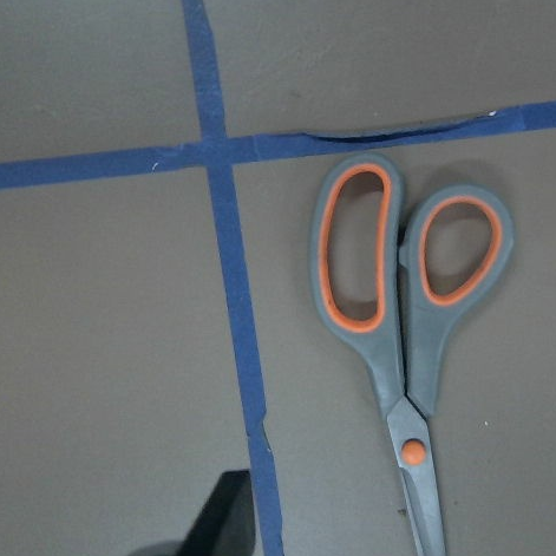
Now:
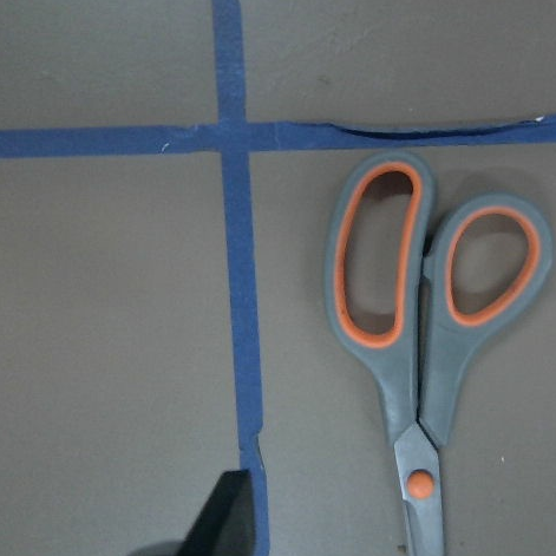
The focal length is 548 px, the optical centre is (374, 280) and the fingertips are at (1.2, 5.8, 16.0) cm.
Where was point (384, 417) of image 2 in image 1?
[375, 394]
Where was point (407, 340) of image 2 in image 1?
[390, 323]
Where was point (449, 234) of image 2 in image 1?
[419, 224]
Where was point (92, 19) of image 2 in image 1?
[77, 55]
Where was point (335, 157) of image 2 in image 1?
[311, 163]
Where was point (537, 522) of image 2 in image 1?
[523, 478]
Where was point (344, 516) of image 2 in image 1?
[347, 488]
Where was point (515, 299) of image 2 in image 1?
[483, 277]
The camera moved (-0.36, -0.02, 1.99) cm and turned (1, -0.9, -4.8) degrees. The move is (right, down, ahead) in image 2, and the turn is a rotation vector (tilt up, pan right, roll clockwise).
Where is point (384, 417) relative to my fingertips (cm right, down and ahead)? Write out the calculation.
Match in image 1: (375, 394)
Lens distortion: small, but there's too little parallax to triangulate reliably
Depth: about 19.8 cm
Right of the camera = (x - centre x) * depth / focal length = (384 - 374) * 19.8 / 548 = 0.4 cm
Down from the camera = (y - centre y) * depth / focal length = (417 - 280) * 19.8 / 548 = 5.0 cm
Offset = (right, down, depth) - fingertips = (0.4, 5.0, 19.8) - (1.2, 5.8, 16.0) = (-0.8, -0.8, 3.8) cm
If I closed now, would that point be between the fingertips? no
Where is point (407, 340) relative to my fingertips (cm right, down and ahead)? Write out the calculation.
Match in image 1: (390, 323)
Lens distortion: small
With the camera's turn undone = (390, 323) rotated by (-1, 0.9, 4.8) degrees = (395, 334)
Disparity in x = 395 - 407 = -12 px
Pixels from centre = 395 - 374 = 21 px
Depth = (focal length * move right - pixels from centre * move ahead) / disparity = (548 * (-0.36) - 21 * 1.99) / (-12) = (-197.28 - 41.79) / (-12) = -239.07 / (-12) = 19.9 cm
Right of the camera = (x - centre x) * depth / focal length = (407 - 374) * 19.9 / 548 = 1.2 cm
Down from the camera = (y - centre y) * depth / focal length = (340 - 280) * 19.9 / 548 = 2.2 cm
Offset = (right, down, depth) - fingertips = (1.2, 2.2, 19.9) - (1.2, 5.8, 16.0) = (0.0, -3.6, 3.9) cm
If I closed now, would that point be between the fingertips? no
